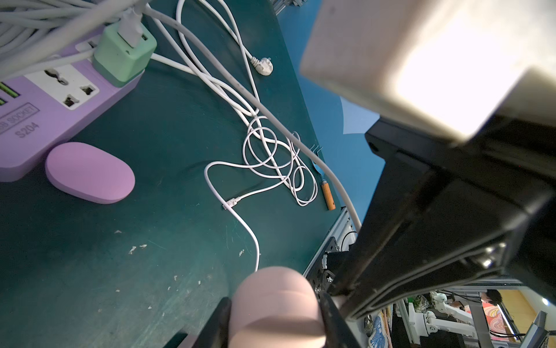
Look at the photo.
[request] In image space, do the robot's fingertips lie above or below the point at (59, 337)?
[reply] Above
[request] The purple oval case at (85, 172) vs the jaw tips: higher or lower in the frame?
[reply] Higher
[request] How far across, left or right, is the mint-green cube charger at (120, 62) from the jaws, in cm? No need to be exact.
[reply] Left 13 cm
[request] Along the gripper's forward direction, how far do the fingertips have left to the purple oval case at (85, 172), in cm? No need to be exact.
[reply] 9 cm
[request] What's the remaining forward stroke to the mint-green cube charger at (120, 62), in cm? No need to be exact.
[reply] 13 cm
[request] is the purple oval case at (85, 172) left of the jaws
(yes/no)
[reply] Yes
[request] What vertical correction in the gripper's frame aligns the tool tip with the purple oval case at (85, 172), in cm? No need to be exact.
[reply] Up 3 cm
